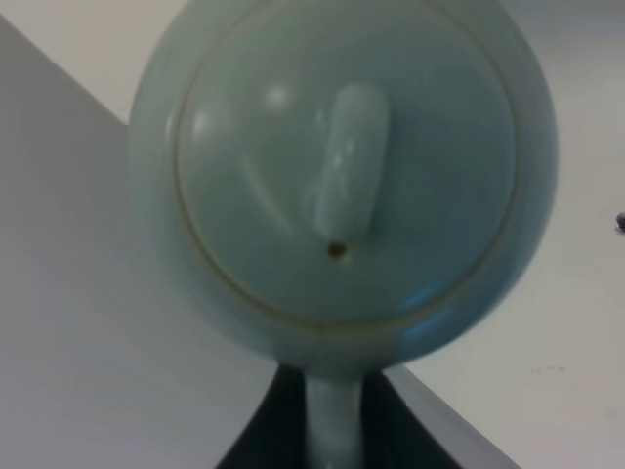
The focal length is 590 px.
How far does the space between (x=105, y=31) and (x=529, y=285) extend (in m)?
0.22

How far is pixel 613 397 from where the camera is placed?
0.32m

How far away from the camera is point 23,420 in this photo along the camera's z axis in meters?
0.38

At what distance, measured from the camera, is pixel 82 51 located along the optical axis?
0.926 ft

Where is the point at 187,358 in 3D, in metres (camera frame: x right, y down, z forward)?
(-0.085, 0.087, 0.413)

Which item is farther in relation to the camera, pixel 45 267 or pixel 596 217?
pixel 45 267

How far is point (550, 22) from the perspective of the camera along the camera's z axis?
0.16m

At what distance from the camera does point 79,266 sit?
394 mm

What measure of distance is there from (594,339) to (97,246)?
30.0cm

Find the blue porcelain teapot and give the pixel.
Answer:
[343, 166]

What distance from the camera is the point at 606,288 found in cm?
24.4

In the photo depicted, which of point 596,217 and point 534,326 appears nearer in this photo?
point 596,217

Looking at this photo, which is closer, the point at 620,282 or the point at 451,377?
the point at 620,282

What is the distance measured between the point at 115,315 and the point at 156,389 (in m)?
0.06

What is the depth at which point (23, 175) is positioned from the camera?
1.257ft

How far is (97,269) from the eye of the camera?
1.300ft

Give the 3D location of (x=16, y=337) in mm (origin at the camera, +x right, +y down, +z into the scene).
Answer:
(-188, 67, 383)

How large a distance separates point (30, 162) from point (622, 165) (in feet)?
1.11
